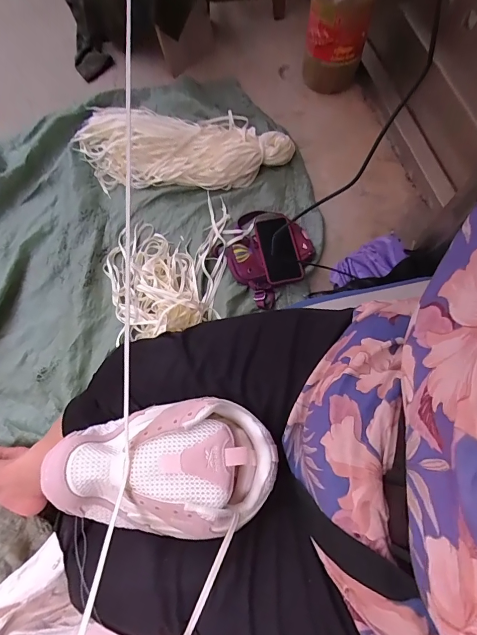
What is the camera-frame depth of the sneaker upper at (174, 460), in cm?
36.5
